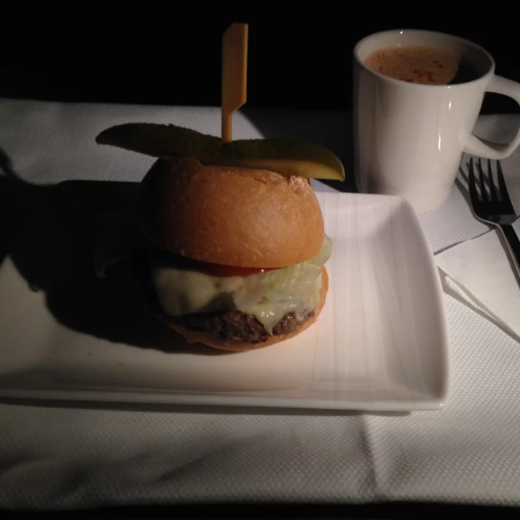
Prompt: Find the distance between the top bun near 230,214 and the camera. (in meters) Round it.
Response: Its depth is about 0.28m.

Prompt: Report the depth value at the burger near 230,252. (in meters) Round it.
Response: It's roughly 0.29m from the lens.

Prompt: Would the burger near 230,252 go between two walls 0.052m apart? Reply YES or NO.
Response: NO

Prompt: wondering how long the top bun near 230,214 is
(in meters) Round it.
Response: That's around 0.08m.

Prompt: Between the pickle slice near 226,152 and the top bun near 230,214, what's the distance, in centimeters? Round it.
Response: Close to 3cm.

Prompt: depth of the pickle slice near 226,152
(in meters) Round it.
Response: Estimated at 0.28m.

